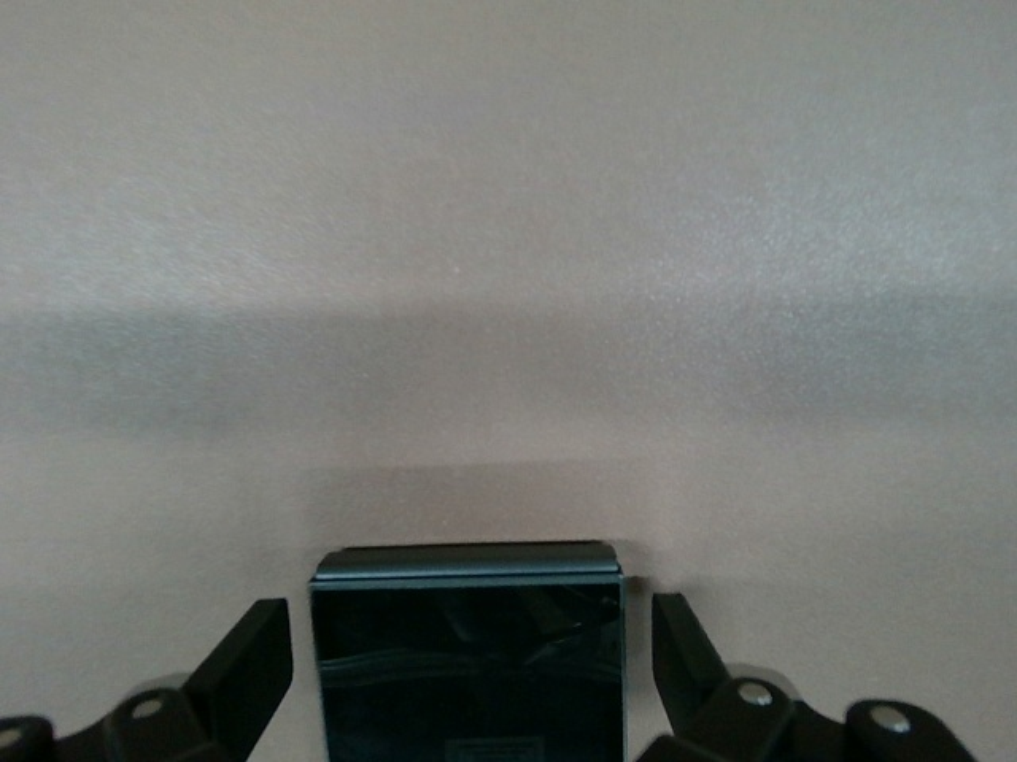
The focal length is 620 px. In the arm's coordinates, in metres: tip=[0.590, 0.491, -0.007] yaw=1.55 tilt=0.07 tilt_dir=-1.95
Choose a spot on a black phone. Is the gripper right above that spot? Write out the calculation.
Black phone: at (469, 673)
Spot straight below the gripper: (472, 607)
Offset right in the picture ≈ 0.003 m
Offset up in the picture ≈ -0.003 m
Picture right, in the arm's axes = (cos(yaw), sin(yaw)) = (cos(1.55), sin(1.55)) = (0.021, 1.000)
Picture up, in the arm's axes = (-sin(yaw), cos(yaw)) = (-1.000, 0.021)
Move = offset right × picture right + offset up × picture up = 0.003 × (0.021, 1.000) + (-0.003) × (-1.000, 0.021) = (0.003, 0.003) m
Target = tip + move = (0.590, 0.491) + (0.003, 0.003) = (0.593, 0.494) m
Length of the move = √(0.003² + 0.003²) = 0.004 m
Lined up (within 0.02 m)? 0.004 < 0.02, so yes
